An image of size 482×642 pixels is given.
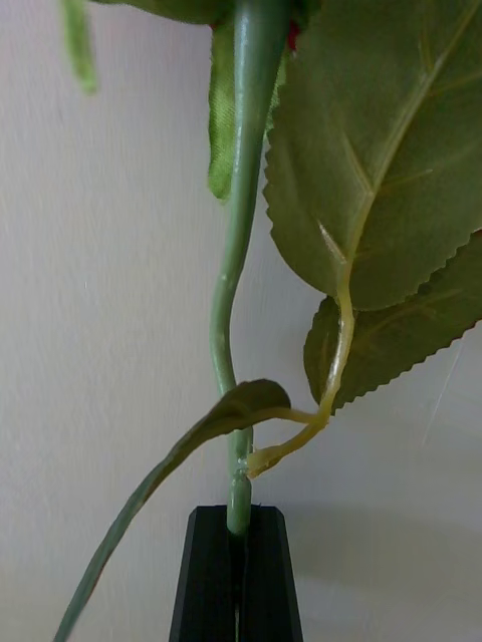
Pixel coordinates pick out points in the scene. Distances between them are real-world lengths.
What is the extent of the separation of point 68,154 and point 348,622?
0.149m

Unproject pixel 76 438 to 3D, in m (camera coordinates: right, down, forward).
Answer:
(-0.043, 0.031, 0.104)

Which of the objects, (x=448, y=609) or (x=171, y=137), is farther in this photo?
(x=448, y=609)

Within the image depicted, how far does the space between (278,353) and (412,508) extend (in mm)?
58

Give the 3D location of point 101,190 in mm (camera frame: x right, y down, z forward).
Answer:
(-33, -32, 96)

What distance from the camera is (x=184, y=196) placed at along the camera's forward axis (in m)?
0.096

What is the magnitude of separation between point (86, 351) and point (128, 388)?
0.014m

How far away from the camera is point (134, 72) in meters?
0.092

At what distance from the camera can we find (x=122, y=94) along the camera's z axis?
3.66 inches

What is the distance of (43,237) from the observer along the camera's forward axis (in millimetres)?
97

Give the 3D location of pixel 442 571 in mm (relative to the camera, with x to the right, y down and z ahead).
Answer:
(59, 73, 113)

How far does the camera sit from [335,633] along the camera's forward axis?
0.114 metres

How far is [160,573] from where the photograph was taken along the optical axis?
0.365 feet

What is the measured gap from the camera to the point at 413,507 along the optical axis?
110mm

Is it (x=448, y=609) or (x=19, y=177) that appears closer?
(x=19, y=177)

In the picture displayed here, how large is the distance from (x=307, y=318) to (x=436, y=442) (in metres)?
0.050

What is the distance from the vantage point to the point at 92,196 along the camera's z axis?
9.6 cm

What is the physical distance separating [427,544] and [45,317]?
0.122 meters

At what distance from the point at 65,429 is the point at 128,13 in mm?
104

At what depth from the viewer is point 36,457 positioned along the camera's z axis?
104mm
